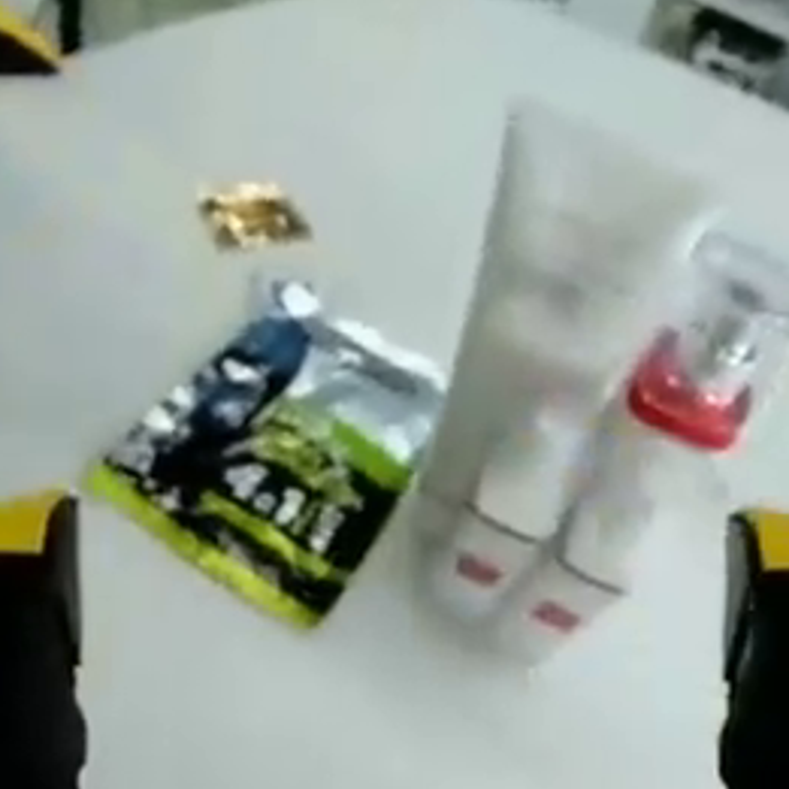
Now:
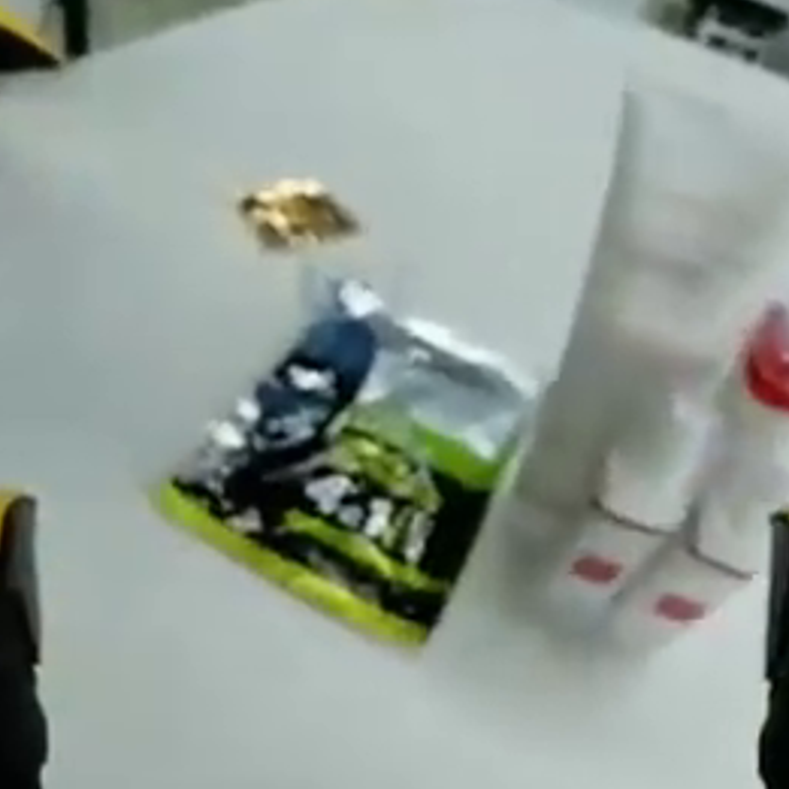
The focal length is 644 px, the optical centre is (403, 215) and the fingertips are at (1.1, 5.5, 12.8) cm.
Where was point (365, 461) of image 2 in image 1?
[284, 453]
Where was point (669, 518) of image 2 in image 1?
[541, 527]
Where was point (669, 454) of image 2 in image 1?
[536, 466]
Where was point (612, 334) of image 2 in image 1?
[495, 345]
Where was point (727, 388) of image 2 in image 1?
[608, 406]
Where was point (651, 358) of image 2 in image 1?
[528, 371]
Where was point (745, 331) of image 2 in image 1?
[636, 352]
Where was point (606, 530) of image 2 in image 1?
[485, 534]
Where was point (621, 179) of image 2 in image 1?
[504, 198]
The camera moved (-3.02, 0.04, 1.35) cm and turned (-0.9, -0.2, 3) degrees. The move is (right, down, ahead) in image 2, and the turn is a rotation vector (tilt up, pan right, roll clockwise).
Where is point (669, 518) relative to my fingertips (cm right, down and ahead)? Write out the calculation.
In image 1: (541, 527)
Lens distortion: too large to triangulate
Estimated depth ≈ 15.5 cm
Right of the camera ≈ 7.4 cm
Down from the camera ≈ 8.5 cm
Offset = (right, down, depth) - fingertips = (7.4, 8.5, 15.5) - (1.1, 5.5, 12.8) = (6.3, 3.0, 2.7) cm
Is that point where the fingertips would close? no
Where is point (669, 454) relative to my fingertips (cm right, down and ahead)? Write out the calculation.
In image 1: (536, 466)
Lens distortion: too large to triangulate
Estimated depth ≈ 14.9 cm
Right of the camera ≈ 6.9 cm
Down from the camera ≈ 6.2 cm
Offset = (right, down, depth) - fingertips = (6.9, 6.2, 14.9) - (1.1, 5.5, 12.8) = (5.8, 0.7, 2.1) cm
Is that point where the fingertips would close? no
